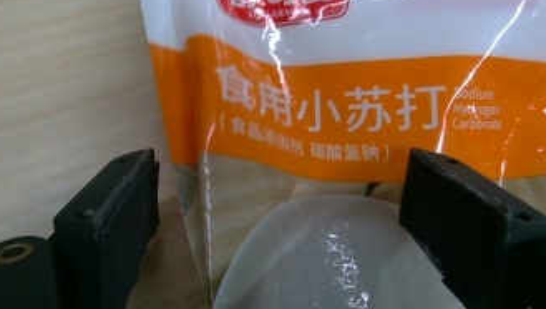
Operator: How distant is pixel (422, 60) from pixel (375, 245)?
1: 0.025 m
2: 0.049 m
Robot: 2: 0.049 m
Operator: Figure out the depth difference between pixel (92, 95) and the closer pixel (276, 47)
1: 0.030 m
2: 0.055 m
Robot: 1: 0.030 m
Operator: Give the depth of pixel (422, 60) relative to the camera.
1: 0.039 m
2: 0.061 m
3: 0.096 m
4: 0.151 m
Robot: 3: 0.096 m
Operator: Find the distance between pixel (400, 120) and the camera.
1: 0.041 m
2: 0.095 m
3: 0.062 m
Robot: 2: 0.095 m
